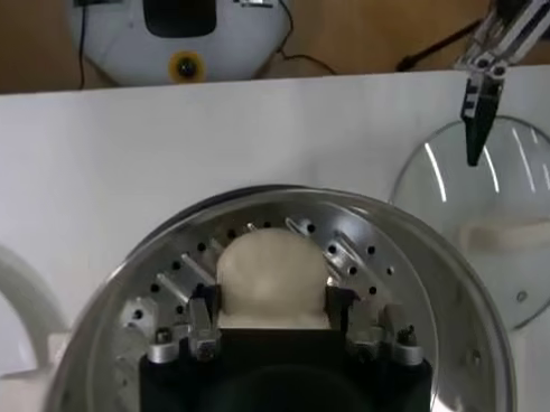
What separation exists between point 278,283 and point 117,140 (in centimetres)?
27.1

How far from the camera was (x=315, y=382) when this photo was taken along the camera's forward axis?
0.128 metres

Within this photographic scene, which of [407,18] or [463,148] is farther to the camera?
[407,18]

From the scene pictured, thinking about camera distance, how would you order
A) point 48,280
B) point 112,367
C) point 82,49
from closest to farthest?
1. point 112,367
2. point 48,280
3. point 82,49

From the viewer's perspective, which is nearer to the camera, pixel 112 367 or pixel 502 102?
pixel 112 367

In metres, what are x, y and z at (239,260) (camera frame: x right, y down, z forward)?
(-0.023, 0.034, 0.227)

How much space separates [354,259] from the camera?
0.298m

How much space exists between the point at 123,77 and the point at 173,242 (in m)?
0.741

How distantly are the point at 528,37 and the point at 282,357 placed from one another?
0.291m

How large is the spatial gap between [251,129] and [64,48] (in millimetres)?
918

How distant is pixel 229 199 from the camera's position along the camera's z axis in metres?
0.248

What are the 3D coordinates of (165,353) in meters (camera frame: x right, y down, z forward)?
(-0.042, 0.056, 0.136)

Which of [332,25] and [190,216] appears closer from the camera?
[190,216]

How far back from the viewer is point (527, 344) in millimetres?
511

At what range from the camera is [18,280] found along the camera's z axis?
37.5 cm

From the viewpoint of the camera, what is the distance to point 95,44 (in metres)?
0.844

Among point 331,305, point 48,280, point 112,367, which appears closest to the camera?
point 331,305

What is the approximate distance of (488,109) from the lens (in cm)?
31.9

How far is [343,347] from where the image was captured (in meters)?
0.153

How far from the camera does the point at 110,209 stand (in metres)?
0.393

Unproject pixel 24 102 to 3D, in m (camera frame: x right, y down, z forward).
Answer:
(-0.264, -0.109, 0.369)

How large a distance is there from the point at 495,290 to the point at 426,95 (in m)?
0.271

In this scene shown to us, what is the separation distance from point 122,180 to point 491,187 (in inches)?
18.05
